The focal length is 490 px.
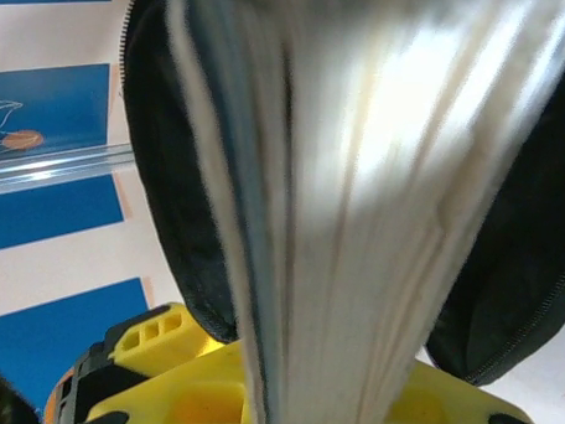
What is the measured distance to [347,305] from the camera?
5.8cm

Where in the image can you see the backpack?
(564, 196)

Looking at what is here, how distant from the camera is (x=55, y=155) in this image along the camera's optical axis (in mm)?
873

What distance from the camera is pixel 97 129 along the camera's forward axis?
2.779ft

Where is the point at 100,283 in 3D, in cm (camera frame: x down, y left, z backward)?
(12.2, 31.3, -85.6)

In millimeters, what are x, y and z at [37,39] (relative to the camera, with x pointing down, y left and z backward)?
(-217, 307, -603)

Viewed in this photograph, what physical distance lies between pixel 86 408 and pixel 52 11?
0.49 m

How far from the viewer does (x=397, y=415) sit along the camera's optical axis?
0.220ft

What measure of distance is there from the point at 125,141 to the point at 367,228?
3.042 ft

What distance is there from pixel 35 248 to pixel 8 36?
38.6 cm

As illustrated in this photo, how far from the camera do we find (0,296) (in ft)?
2.62

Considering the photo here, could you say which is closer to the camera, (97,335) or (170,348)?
(170,348)

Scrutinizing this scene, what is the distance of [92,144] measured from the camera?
2.920 ft

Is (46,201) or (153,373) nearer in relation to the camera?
(153,373)

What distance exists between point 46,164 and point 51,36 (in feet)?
1.07

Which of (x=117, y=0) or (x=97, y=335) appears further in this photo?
(x=97, y=335)

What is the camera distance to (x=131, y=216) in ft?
2.99

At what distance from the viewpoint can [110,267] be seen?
0.87 metres
